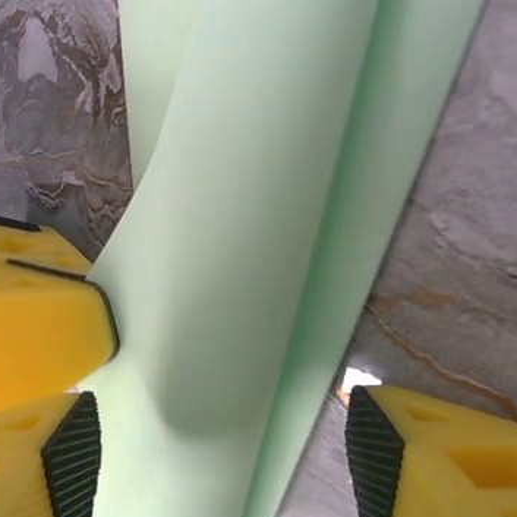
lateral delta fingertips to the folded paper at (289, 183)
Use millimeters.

10 millimetres to the right, approximately.

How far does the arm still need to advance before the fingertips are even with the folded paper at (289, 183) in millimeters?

Approx. 14 millimetres.

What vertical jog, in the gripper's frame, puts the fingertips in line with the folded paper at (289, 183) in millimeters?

35 millimetres up in the tool frame.

